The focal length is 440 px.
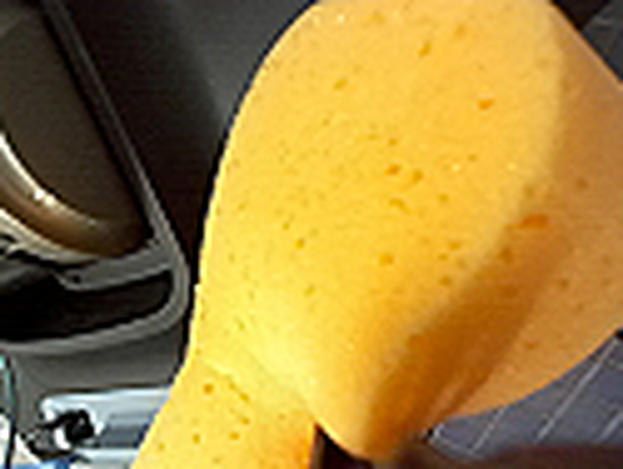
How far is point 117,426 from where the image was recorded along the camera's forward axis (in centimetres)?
27.0

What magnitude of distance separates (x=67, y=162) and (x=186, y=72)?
0.068m

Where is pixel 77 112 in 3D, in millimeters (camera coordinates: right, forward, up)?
(-104, 185, 54)

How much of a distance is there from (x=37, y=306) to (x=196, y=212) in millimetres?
187

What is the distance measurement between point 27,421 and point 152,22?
32.3cm

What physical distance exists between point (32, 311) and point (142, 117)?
0.657ft

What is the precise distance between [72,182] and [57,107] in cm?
3.3

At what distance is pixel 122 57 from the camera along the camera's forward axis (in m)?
0.190

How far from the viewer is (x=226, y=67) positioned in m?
0.196

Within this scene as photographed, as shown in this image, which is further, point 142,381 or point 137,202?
point 142,381

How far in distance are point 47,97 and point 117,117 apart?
0.093 ft

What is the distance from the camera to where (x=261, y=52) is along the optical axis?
0.623 feet

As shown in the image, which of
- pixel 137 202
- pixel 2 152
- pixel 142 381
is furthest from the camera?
pixel 142 381

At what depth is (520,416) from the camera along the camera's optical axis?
597 mm

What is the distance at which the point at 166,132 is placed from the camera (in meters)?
0.200

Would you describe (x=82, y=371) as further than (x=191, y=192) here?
Yes

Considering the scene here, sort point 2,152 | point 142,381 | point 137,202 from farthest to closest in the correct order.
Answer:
point 142,381 > point 137,202 > point 2,152

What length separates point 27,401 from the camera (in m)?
0.321

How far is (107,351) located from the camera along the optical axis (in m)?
0.268

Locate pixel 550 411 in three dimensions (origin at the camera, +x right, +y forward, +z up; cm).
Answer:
(30.7, 58.1, -22.8)

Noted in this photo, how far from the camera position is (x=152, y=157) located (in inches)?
7.75

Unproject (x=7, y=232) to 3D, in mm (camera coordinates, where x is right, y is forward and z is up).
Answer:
(-123, 166, 1)

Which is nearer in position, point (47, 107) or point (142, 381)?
point (47, 107)
